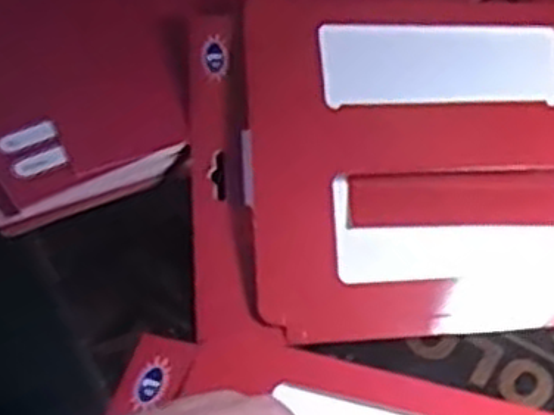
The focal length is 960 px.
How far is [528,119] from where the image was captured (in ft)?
1.73

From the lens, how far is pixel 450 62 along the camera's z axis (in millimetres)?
535

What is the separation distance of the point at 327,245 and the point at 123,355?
0.366 ft

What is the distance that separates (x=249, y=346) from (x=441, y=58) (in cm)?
19.6

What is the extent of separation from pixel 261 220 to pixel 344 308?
6.1 cm

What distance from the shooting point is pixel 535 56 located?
54.5 centimetres

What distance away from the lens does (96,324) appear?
484 millimetres

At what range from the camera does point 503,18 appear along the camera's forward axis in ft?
1.78

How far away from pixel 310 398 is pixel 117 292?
0.11m

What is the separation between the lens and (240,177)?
502mm

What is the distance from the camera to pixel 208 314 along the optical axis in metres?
0.47

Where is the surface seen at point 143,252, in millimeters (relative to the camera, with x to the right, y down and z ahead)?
(-66, 23, 506)

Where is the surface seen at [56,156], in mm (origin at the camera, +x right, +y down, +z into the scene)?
(-109, -25, 512)

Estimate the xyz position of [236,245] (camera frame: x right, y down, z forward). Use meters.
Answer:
(-0.019, 0.019, 0.487)

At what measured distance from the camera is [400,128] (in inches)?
20.63

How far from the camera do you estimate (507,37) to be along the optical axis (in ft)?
1.78
